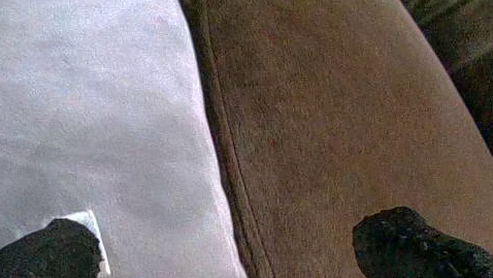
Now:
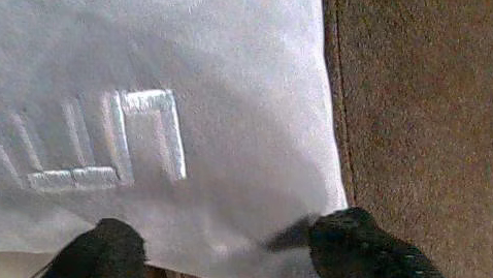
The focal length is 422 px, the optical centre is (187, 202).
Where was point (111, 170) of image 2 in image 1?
hidden
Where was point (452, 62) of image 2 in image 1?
[322, 163]
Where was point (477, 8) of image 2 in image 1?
[331, 125]
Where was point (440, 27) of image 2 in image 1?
[308, 140]
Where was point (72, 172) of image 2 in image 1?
hidden
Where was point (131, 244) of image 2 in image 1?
on the gripper
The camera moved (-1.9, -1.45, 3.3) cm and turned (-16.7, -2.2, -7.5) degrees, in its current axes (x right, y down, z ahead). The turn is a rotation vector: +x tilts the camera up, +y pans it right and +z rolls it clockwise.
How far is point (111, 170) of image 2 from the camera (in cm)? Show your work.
Same point in image 1: hidden, so can't triangulate
Depth by eye ~ 11.3 cm
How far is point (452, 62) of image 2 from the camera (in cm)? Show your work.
Same point in image 1: (322, 163)
Lens distortion: small
Corrected for the turn = (322, 163) rotated by (16.7, 2.2, 7.5) degrees = (363, 52)
Disparity in x = 363 - 452 = -89 px
Pixels from centre = 363 - 187 = 176 px
Depth = (focal length * move right - pixels from centre * move ahead) / disparity = (422 * (-1.9) - 176 * 3.3) / (-89) = (-801.8 - 580.8) / (-89) = -1382.6 / (-89) = 15.5 cm
